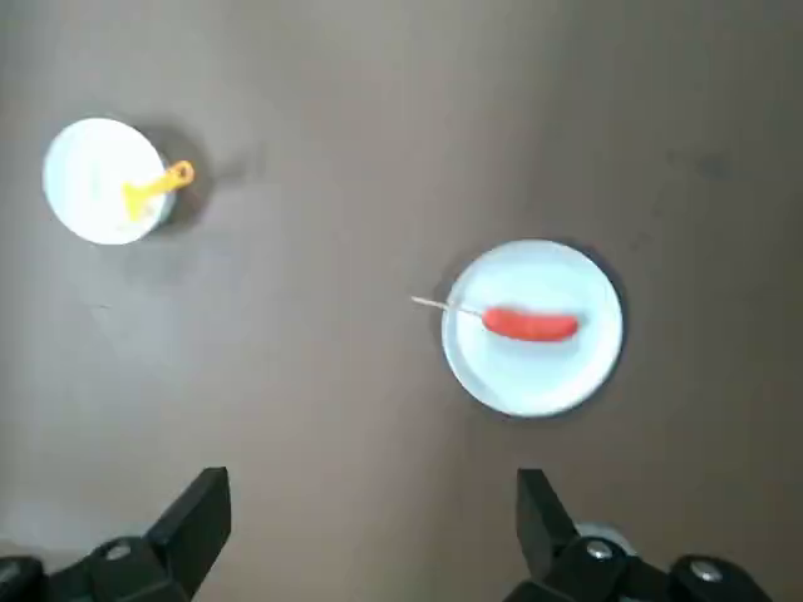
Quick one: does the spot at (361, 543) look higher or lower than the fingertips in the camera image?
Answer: lower
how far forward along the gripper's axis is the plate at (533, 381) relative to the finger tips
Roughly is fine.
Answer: 14 inches
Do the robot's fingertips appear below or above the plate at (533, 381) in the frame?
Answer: below
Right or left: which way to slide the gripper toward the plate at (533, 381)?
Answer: right
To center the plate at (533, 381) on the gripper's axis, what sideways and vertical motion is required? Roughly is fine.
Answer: right 6 inches / down 3 inches
